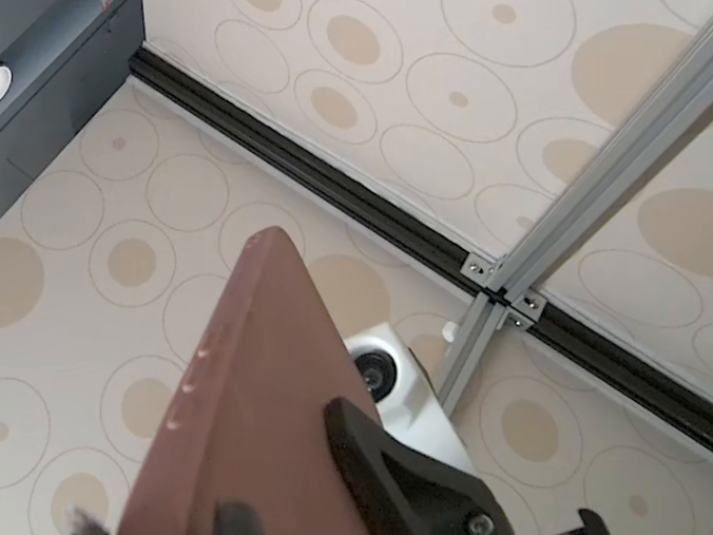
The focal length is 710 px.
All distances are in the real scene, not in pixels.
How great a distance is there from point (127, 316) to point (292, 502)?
0.688m

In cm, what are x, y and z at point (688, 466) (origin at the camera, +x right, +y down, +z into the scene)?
(31.4, 17.6, 87.4)

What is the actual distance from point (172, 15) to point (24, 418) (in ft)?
1.523

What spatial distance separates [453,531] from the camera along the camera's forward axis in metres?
0.226

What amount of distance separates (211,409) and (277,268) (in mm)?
81

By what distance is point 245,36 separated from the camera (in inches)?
30.55

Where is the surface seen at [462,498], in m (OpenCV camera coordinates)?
(0.026, 0.059, 0.231)

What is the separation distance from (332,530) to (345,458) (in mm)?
22

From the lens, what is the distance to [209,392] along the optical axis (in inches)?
5.03

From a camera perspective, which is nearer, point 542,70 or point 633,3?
point 633,3

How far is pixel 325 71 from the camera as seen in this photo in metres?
0.760

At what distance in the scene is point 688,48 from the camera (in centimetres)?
54.9

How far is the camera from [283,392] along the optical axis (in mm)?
163

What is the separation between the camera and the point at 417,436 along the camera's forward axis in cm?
29.0

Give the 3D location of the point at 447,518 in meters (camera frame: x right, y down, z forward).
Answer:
(0.022, 0.064, 0.228)

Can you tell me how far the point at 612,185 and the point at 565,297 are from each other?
8.86 inches

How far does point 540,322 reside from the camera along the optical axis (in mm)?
869

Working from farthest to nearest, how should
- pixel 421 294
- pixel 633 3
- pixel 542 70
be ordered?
pixel 421 294, pixel 542 70, pixel 633 3

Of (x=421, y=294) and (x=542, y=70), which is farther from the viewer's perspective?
(x=421, y=294)

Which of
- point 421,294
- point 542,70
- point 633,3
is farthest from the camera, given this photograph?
point 421,294

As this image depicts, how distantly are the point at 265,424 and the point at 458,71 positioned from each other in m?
0.575

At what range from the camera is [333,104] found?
0.794 metres
